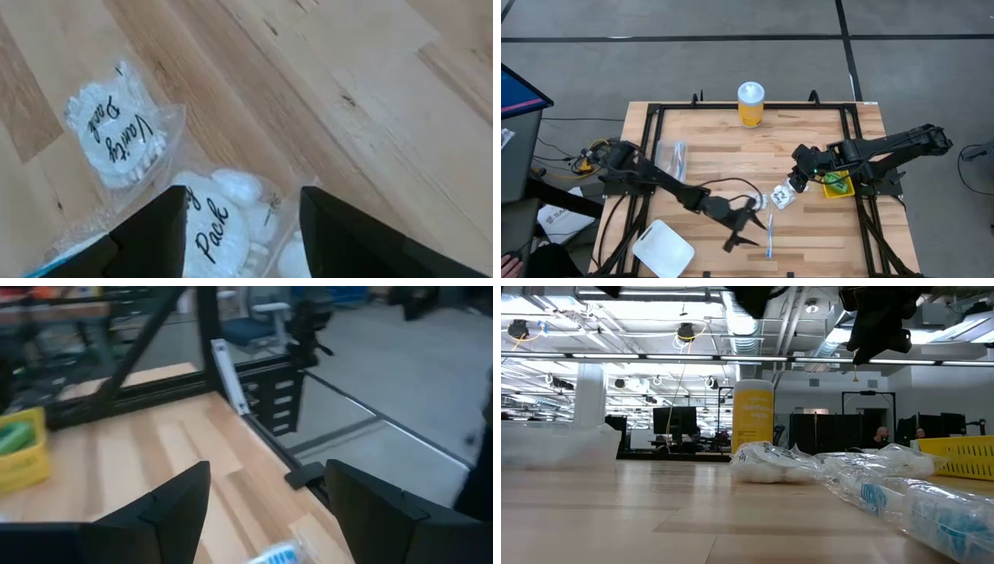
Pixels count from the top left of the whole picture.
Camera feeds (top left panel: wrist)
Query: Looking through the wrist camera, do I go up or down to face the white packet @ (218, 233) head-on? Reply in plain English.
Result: Looks like down.
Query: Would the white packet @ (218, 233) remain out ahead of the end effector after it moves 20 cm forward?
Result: no
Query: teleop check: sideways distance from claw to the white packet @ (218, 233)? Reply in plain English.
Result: That's 0.4 cm to the left.
